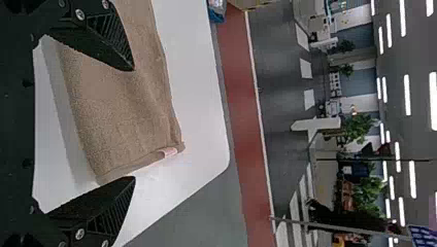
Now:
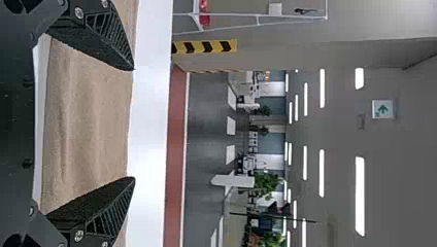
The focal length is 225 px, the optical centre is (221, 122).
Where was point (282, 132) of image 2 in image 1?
[372, 67]
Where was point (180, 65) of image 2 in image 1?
[234, 3]
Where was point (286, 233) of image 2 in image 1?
[387, 178]
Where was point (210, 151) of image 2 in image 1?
[286, 99]
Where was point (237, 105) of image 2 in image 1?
[310, 45]
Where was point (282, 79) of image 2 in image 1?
[366, 2]
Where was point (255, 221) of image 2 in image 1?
[347, 169]
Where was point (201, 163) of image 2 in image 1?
[277, 111]
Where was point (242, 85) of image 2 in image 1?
[313, 20]
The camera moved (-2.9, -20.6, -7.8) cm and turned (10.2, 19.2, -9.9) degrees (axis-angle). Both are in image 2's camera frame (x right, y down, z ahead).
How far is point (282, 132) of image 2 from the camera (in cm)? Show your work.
In image 1: (372, 67)
Lens distortion: small
Without the rotation = (372, 67) rotated by (-10.2, -19.2, 9.9) degrees = (281, 130)
Parallax in y = 130 - 132 = -2 px, too small to triangulate
Estimated depth ≈ 1230.9 cm
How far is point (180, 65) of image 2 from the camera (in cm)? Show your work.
In image 1: (234, 3)
Lens distortion: small
Without the rotation = (234, 3) rotated by (-10.2, -19.2, 9.9) degrees = (175, 46)
Parallax in y = 46 - 65 = -19 px
Pixels from centre = 46 - 122 = -76 px
Depth = (focal length · move down - pixels from centre · move ahead) / parallax = (225 · (-20.6) - (-76) · (-7.8)) / (-19) = (-4635 - 592.8) / (-19) = -5227.8 / (-19) = 275.1 cm
